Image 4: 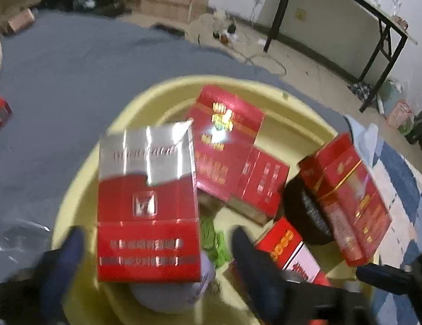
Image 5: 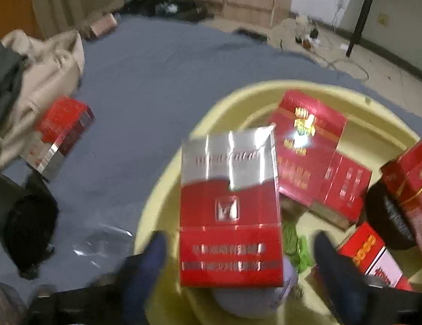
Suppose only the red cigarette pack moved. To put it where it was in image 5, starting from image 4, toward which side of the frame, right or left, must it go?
Right

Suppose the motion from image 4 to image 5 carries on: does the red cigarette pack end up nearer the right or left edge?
Right

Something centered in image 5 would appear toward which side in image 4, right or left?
Left

